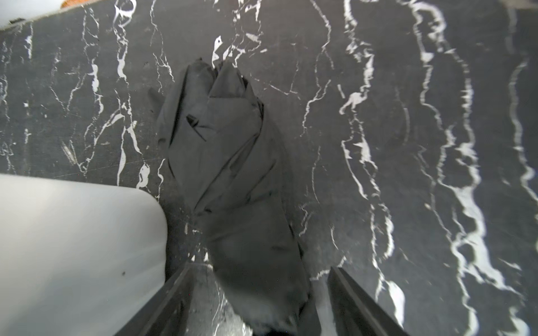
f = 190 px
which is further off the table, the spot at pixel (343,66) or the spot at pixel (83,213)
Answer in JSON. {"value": "spot at pixel (83,213)"}
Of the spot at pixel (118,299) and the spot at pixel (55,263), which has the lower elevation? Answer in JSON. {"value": "spot at pixel (118,299)"}
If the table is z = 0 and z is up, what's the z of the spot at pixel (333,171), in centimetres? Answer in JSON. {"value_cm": 0.0}
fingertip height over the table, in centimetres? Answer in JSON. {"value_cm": 5.8}
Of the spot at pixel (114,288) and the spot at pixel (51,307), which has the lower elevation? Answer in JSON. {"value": "spot at pixel (114,288)"}
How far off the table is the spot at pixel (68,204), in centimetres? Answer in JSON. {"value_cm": 7.6}
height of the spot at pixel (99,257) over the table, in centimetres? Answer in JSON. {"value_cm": 6.7}
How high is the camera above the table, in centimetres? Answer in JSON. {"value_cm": 15.6}
